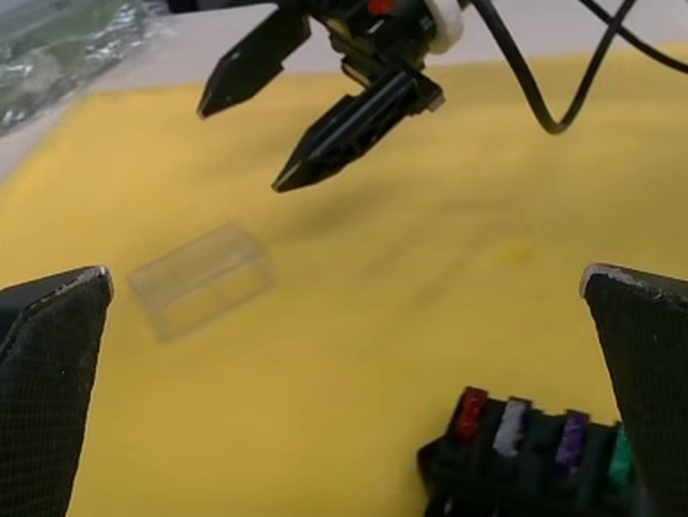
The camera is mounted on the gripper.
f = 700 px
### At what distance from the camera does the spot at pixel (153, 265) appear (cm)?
About 37.1 cm.

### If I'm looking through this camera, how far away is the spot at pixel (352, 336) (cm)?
The depth is 31.8 cm.

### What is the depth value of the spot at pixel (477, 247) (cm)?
Close to 35.4 cm.

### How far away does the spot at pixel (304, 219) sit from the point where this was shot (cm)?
About 39.5 cm from the camera.

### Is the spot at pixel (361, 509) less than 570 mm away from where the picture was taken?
yes

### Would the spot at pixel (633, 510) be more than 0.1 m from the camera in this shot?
yes

